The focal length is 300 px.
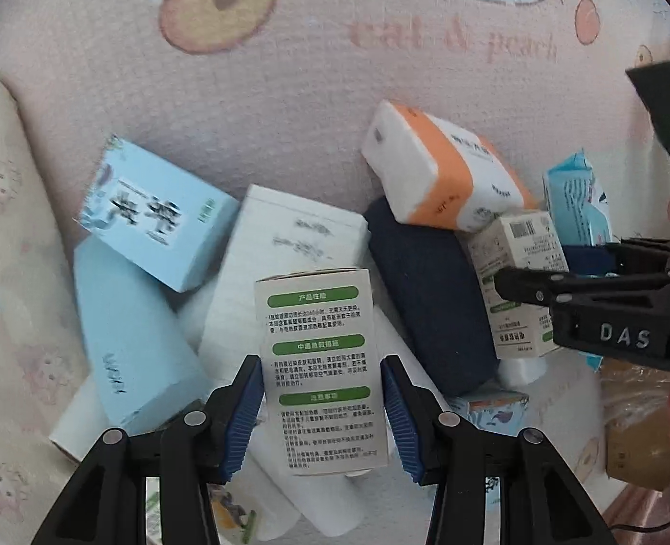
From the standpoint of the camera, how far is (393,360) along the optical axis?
0.106 metres

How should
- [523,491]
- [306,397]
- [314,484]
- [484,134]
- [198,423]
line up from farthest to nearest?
1. [484,134]
2. [314,484]
3. [306,397]
4. [198,423]
5. [523,491]

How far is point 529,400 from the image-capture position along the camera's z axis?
0.717ft

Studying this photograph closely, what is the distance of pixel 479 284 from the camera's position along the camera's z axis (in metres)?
0.198

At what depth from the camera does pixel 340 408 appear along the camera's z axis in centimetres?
10.4

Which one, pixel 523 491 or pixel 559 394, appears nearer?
pixel 523 491

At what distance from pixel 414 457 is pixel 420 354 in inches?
5.36

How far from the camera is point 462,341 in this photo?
18.6 centimetres

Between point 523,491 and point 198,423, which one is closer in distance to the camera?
point 523,491

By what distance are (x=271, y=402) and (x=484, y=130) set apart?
266 mm

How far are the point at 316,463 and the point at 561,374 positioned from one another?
0.276m

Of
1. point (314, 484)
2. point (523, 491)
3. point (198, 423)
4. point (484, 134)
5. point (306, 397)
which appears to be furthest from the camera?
point (484, 134)

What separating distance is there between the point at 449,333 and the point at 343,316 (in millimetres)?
111

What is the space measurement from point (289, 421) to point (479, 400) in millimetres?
152

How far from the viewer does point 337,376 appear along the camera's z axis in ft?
0.346

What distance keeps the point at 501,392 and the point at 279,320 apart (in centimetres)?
19.2

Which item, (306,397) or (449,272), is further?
(449,272)

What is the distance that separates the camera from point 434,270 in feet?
0.632

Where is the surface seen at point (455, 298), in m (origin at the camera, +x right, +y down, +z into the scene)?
(0.083, 0.017, 0.191)

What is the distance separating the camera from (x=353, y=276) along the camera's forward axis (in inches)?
4.36

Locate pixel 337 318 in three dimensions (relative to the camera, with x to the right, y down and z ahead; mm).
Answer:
(1, 17, 108)

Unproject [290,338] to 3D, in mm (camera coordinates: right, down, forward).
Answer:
(-17, 24, 107)

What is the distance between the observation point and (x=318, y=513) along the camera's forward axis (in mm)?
143
